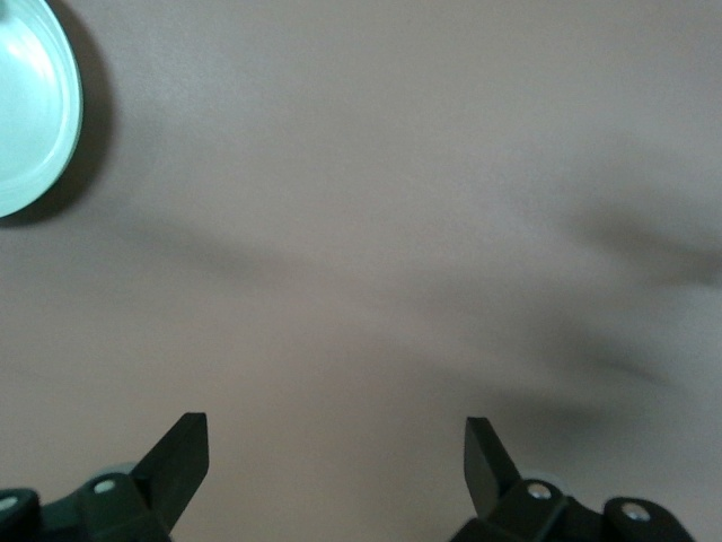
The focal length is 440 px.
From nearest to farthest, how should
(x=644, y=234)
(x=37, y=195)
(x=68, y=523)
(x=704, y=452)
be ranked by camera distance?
(x=68, y=523)
(x=37, y=195)
(x=644, y=234)
(x=704, y=452)

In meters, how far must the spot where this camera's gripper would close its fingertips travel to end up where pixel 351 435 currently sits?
0.26

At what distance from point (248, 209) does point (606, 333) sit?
33.4cm

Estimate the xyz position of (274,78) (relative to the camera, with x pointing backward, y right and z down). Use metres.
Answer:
(-0.341, -0.071, -0.155)

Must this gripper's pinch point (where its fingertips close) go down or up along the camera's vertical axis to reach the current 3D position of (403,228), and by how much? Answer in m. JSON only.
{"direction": "up", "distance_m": 0.102}

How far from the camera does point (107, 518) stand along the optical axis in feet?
0.30

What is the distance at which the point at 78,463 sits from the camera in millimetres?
406

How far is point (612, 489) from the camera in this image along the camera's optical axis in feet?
1.40

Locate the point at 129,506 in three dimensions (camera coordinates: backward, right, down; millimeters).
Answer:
(-96, -52, 51)

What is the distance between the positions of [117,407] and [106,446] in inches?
1.69

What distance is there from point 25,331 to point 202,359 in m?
0.15

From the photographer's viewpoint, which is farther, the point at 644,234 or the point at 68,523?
the point at 644,234

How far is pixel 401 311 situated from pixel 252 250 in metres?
0.14

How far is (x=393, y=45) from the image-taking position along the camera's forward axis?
33.9 cm

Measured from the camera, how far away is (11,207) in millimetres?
331

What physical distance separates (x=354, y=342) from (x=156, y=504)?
0.28 m

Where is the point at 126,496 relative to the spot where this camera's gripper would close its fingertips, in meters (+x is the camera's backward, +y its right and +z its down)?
(0.064, -0.045, -0.011)

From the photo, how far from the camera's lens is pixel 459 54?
1.119 ft

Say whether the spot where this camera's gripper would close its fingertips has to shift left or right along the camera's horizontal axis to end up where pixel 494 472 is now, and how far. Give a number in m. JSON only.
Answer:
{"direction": "right", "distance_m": 0.045}

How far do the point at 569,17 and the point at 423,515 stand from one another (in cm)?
45.7

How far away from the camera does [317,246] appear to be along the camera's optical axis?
369mm

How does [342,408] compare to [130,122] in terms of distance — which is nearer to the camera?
[130,122]

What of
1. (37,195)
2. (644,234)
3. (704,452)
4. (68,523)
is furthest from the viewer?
(704,452)

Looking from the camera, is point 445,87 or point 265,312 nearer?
point 445,87

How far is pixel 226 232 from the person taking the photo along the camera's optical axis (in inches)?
14.36

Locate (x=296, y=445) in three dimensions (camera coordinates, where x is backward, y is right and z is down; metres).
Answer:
(-0.407, -0.064, 0.158)

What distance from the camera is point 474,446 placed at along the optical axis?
136 mm
